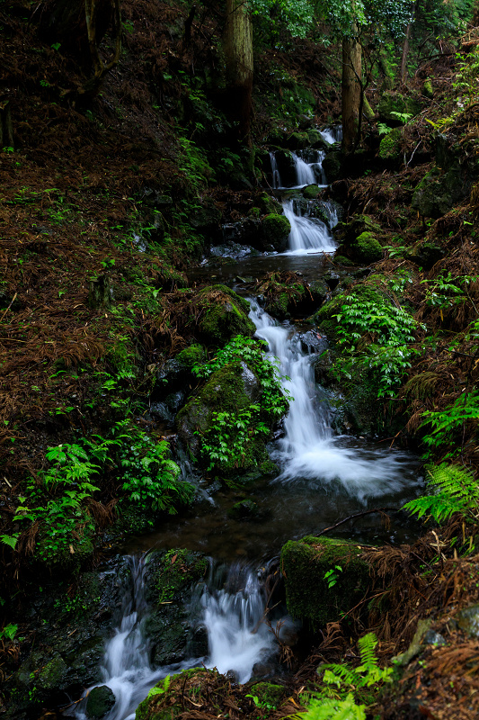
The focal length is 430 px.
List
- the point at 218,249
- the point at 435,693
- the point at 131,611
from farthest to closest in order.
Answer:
the point at 218,249, the point at 131,611, the point at 435,693

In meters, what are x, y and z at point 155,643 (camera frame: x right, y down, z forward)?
(-0.71, 2.39, 3.60)

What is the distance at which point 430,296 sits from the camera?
6.20 meters

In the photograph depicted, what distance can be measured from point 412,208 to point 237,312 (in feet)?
16.6

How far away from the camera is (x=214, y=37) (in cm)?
1534

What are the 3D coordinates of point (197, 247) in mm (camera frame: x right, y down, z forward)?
(-1022, -2707, 10305)

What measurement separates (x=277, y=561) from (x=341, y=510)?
1.02 metres

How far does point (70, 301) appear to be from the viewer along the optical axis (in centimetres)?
595

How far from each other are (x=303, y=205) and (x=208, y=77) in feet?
18.7

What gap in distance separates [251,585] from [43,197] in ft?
23.4

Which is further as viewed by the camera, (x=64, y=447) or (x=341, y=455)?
(x=341, y=455)

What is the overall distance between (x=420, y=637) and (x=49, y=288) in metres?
5.91

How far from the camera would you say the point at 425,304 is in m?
6.54

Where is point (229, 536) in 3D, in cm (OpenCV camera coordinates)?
(-10, 181, 436)

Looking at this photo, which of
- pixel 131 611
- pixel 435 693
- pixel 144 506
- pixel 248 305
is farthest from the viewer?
pixel 248 305

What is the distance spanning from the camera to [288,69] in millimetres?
19531

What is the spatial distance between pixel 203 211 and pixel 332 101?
1364 centimetres

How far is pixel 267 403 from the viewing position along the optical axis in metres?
6.03

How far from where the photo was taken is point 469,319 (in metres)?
5.62

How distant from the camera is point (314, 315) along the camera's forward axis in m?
7.70

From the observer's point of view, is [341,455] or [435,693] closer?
[435,693]

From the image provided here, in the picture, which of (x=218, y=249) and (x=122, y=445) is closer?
(x=122, y=445)

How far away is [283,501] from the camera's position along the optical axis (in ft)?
16.0
